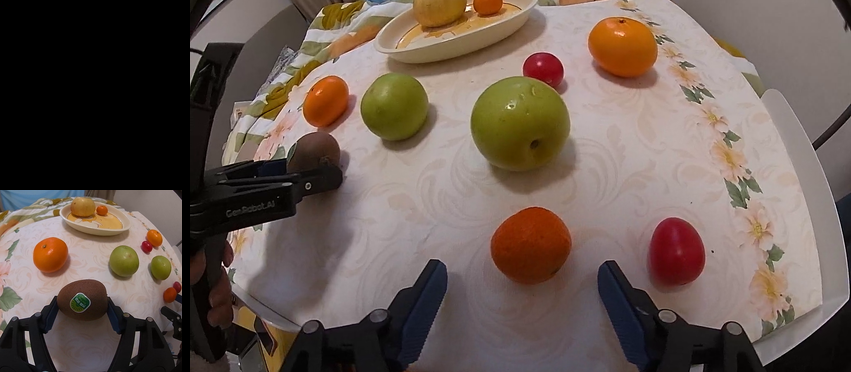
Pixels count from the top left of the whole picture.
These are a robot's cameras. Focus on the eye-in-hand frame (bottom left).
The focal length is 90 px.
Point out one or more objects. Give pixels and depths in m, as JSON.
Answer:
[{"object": "yellow fruit", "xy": [82, 206], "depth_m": 0.161}, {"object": "brown kiwi", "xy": [83, 299], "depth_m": 0.085}, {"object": "small mandarin", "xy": [102, 210], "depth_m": 0.198}, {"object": "cream oval dish", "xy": [111, 230], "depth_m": 0.145}]

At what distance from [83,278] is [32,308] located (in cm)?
9.9

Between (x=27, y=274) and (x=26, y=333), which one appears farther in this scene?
(x=27, y=274)

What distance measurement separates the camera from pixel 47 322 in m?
0.065

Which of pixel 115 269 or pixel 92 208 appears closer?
pixel 115 269

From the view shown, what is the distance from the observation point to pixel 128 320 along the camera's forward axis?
70 millimetres

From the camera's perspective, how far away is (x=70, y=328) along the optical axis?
109mm

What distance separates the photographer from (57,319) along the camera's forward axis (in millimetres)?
111

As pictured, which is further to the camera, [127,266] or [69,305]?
[127,266]

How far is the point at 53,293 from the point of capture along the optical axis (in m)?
0.124

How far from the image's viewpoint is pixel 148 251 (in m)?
0.179

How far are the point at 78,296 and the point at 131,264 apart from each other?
87mm

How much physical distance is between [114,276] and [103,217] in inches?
7.88

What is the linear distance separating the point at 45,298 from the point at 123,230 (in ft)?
0.659

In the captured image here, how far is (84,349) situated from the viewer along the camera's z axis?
99 millimetres

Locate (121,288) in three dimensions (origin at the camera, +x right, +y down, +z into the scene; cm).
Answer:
(5.2, 1.4, 14.2)

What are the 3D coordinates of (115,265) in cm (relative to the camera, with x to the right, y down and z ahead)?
(3.8, -2.2, 12.6)

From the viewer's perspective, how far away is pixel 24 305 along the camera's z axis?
10.8 centimetres
